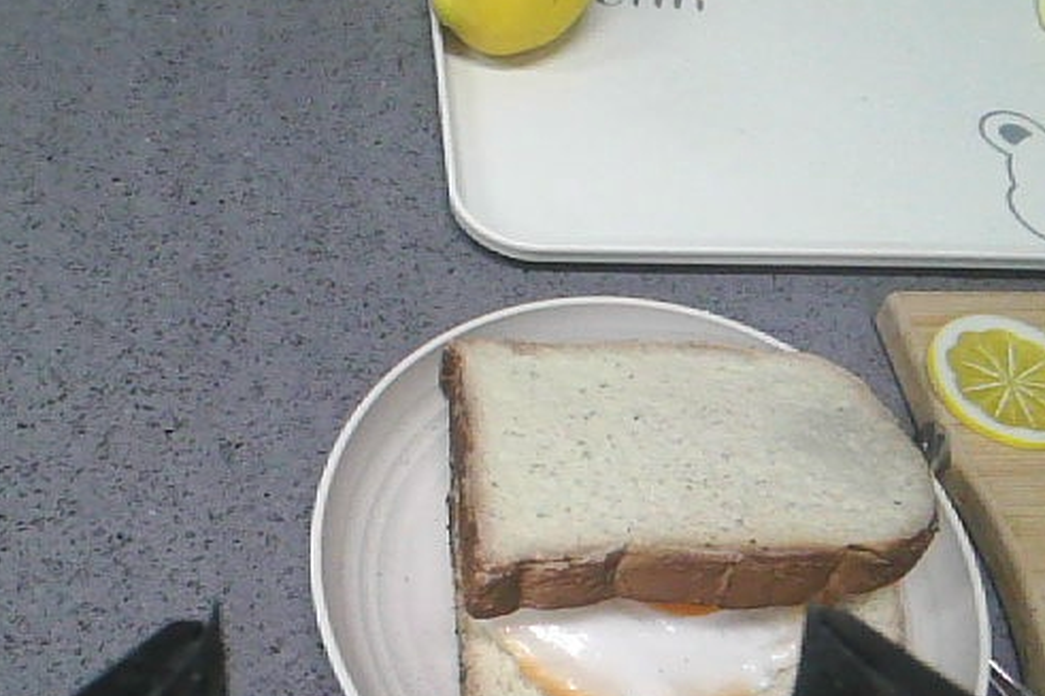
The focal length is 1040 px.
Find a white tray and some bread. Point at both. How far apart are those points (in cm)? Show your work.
White tray: pixel (797, 118), depth: about 48.5 cm
Bread: pixel (656, 473), depth: about 29.9 cm
Gap in the image plane: about 18.3 cm
Depth gap = 48.5 - 29.9 = 18.6 cm
Distance = sqrt(gap in the image plane^2 + depth gap^2) = sqrt(18.3^2 + 18.6^2) = 26.1 cm
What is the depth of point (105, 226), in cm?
39.3
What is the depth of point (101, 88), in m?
0.439
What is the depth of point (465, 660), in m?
0.293
